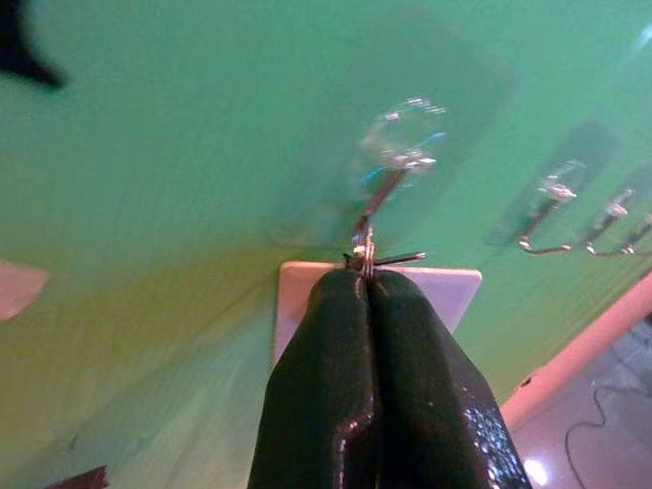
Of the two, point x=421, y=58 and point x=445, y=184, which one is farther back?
point x=445, y=184
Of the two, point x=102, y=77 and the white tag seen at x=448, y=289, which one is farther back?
white tag seen at x=448, y=289
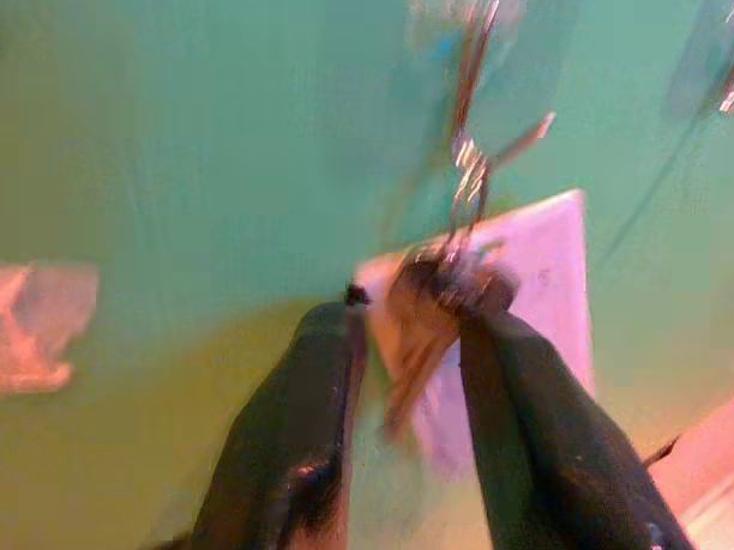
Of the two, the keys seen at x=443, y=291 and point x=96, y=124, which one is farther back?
keys seen at x=443, y=291
